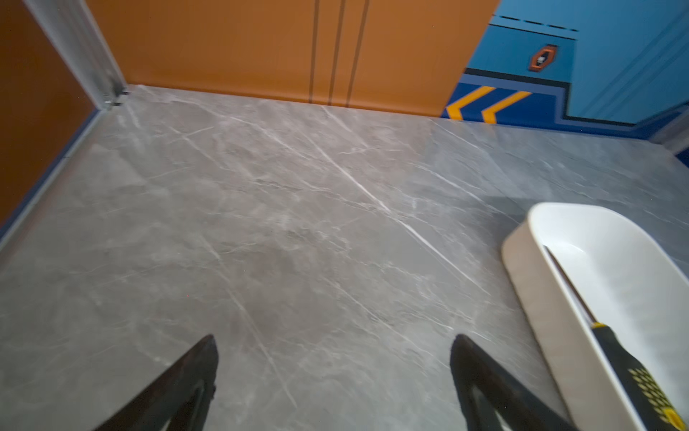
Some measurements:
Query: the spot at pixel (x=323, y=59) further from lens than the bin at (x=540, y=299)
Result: Yes
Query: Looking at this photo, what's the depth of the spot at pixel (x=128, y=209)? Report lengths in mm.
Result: 276 mm
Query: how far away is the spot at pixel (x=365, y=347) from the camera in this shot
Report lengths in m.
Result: 0.236 m
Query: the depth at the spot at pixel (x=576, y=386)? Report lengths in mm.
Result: 214 mm
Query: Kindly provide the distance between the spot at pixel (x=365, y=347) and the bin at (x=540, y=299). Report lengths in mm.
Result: 188 mm
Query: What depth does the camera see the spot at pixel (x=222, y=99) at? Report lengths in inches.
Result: 16.1 in
